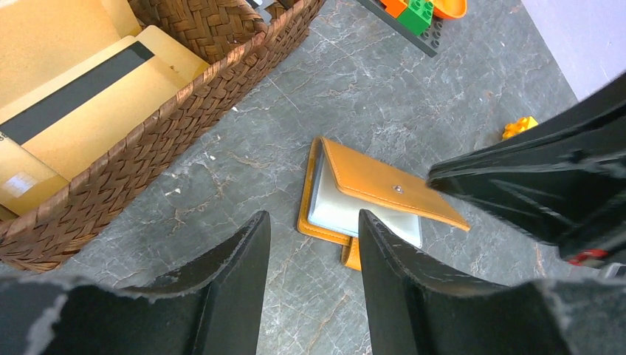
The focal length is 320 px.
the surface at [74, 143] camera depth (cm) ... 16.1
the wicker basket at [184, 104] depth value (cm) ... 14.6
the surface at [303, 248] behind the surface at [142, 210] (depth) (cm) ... 4.0
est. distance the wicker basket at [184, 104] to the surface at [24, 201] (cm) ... 8.6
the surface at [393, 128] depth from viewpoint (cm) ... 30.2
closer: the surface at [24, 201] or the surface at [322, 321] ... surface at [24, 201]
